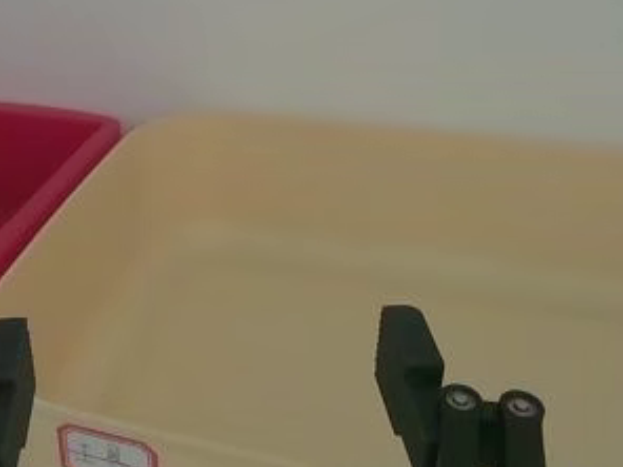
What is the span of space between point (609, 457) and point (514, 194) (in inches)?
4.99

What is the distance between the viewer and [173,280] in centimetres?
43.9

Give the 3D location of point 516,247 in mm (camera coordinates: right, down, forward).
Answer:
(101, 6, 442)

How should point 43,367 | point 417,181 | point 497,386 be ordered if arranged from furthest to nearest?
point 417,181 → point 497,386 → point 43,367

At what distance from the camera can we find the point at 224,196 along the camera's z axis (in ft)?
1.53

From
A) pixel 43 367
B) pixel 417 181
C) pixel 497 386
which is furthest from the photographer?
pixel 417 181

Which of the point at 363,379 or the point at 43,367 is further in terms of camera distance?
the point at 363,379

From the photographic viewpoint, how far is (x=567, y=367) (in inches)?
15.84

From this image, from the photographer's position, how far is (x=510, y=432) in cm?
15.3

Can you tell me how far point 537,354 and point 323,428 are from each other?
0.359ft

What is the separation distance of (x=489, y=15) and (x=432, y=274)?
0.441 ft

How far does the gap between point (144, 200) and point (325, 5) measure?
0.456ft

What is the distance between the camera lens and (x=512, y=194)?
427mm

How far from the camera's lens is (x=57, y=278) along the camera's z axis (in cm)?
34.2

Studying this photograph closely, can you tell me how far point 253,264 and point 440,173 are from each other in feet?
0.36

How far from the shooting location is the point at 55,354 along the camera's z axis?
34.9 centimetres

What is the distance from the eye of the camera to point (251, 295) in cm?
43.5

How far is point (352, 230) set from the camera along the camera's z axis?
18.35 inches

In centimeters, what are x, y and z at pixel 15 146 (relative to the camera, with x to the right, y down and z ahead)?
(-17.0, -5.0, 45.8)

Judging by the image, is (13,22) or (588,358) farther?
(13,22)

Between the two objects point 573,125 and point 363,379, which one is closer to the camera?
point 363,379

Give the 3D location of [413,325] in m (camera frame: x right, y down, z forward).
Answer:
(0.020, 0.018, 0.174)

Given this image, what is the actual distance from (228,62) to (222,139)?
0.140 feet
